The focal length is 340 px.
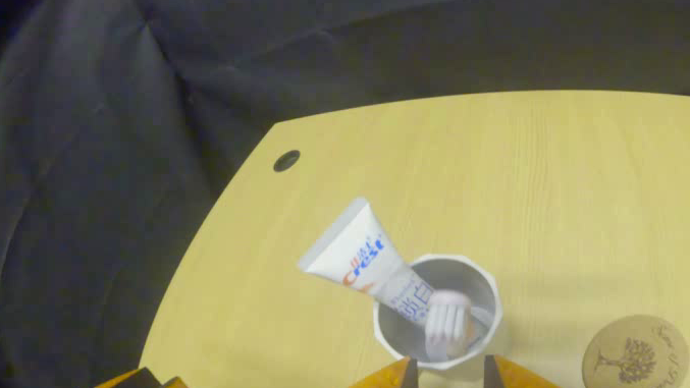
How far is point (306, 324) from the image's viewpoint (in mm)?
333

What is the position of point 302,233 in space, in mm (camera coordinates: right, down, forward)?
(-60, 59, 442)

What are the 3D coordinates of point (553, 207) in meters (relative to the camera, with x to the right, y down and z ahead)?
(0.211, 0.012, 0.284)

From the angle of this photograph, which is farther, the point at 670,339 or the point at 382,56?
the point at 382,56

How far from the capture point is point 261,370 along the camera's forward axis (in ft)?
1.052

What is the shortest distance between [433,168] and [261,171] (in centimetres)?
36.2

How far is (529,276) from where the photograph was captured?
9.75 inches

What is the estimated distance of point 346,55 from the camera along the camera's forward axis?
1.778 feet

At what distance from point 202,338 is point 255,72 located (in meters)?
0.552

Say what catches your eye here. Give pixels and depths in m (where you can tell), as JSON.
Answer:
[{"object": "toothpaste", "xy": [366, 262], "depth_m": 0.149}, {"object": "cup", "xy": [437, 327]}, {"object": "coaster", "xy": [636, 362], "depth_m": 0.139}, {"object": "tabletop", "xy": [609, 195], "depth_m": 0.257}]

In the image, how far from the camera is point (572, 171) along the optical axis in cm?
30.2

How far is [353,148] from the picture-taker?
53.9 cm

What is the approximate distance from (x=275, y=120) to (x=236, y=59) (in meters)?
0.189

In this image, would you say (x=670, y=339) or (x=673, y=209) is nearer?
(x=670, y=339)

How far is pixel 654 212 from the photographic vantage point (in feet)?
0.702

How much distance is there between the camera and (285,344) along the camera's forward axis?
32.9 centimetres

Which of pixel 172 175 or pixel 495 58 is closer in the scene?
pixel 495 58

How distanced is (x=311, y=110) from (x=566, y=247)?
1.949ft
